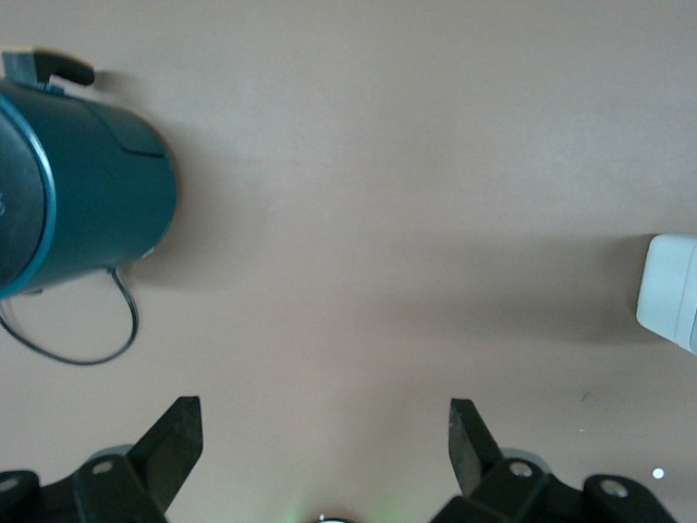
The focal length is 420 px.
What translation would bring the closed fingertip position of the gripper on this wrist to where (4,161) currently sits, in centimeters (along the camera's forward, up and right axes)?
(19.7, 15.2, -28.9)

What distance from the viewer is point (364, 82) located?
23.06 inches

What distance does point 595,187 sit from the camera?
60.4 cm

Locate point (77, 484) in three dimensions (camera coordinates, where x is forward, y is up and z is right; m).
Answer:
(0.099, -0.052, -0.065)

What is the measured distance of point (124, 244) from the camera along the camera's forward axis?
51.2cm

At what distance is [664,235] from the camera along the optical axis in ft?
1.947

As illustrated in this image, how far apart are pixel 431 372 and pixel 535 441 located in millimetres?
209

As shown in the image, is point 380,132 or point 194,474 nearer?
point 380,132

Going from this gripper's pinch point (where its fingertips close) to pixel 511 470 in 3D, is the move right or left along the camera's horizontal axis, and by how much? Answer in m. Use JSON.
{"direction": "right", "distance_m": 0.050}

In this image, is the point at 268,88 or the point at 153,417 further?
the point at 153,417

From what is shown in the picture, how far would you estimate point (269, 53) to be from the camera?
22.91 inches

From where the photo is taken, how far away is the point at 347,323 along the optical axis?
649 millimetres

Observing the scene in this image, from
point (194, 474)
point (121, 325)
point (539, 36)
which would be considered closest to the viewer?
point (539, 36)

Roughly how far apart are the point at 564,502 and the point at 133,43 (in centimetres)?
70.3

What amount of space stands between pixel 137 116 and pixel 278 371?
1.408 ft

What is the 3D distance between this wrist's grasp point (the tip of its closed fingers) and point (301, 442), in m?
0.576

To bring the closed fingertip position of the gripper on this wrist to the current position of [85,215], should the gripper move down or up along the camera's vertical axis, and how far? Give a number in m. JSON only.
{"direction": "up", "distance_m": 0.112}

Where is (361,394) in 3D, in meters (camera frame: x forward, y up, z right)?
(0.670, -0.204, 0.014)

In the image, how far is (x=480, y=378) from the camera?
66.0 centimetres

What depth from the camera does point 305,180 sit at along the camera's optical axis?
612 mm

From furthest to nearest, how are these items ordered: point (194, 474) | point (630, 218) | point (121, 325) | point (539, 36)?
1. point (194, 474)
2. point (121, 325)
3. point (630, 218)
4. point (539, 36)

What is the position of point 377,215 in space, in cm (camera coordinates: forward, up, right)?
(61.8, 7.5, 3.7)

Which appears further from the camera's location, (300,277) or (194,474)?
(194,474)

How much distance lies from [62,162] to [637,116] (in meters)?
0.705

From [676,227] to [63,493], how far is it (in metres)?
0.754

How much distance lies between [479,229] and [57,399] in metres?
0.727

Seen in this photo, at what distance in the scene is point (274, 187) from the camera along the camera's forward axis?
61.5 centimetres
